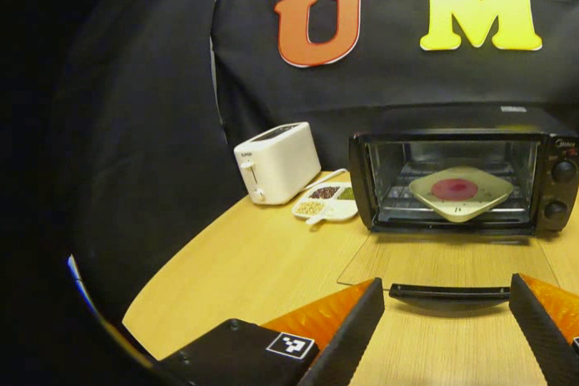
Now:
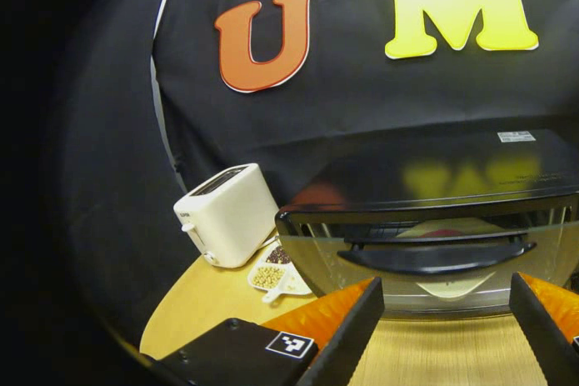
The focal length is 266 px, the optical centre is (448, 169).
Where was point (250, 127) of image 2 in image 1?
[300, 94]
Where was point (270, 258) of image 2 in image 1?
[312, 195]
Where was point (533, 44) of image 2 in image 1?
[537, 46]
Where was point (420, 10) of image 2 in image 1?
[449, 13]
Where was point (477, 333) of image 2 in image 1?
[474, 245]
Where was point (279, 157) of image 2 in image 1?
[324, 121]
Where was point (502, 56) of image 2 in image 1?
[512, 53]
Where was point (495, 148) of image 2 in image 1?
[495, 115]
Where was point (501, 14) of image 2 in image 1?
[513, 20]
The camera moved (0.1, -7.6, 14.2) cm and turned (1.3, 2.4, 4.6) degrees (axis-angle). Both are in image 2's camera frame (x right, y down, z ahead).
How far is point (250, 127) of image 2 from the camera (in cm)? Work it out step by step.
In image 1: (300, 94)
Lens distortion: too large to triangulate
Depth by eye ≈ 49.5 cm
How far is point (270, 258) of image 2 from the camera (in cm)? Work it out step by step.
In image 1: (312, 195)
Lens distortion: too large to triangulate
Depth by eye ≈ 36.2 cm
